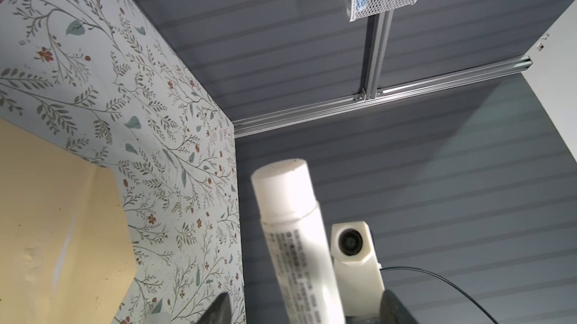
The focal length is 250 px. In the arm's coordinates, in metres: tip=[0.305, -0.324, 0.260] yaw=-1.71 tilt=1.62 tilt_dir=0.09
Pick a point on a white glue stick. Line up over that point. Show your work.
White glue stick: at (301, 287)
Spot straight below the gripper: (303, 307)
Offset right in the image: about -0.006 m
Offset up in the image: about 0.003 m
Image right, in the arm's axes = (cos(yaw), sin(yaw)) = (cos(-1.71), sin(-1.71)) = (-0.139, -0.990)
Image up, in the arm's axes = (-sin(yaw), cos(yaw)) = (0.990, -0.139)
Move = offset right * image right + offset up * image up = -0.006 * (-0.139, -0.990) + 0.003 * (0.990, -0.139) = (0.004, 0.006) m
Goal = tip + move = (0.305, -0.324) + (0.004, 0.006) = (0.309, -0.318) m
Length of the move = sqrt(0.004^2 + 0.006^2) = 0.007 m
Lined up before moving (within 0.02 m)? 0.007 < 0.02, so yes
